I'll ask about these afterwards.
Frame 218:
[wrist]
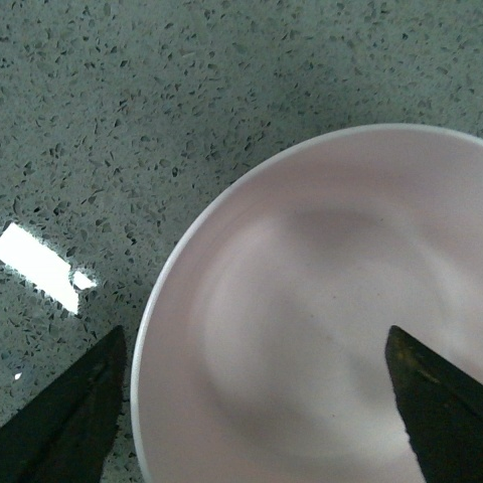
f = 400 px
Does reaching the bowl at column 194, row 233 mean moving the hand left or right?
left
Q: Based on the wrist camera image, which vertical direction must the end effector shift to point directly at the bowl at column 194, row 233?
up
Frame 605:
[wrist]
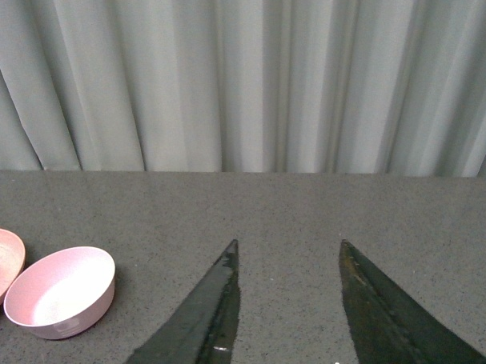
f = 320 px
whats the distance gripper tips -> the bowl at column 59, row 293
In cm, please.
44.3 cm
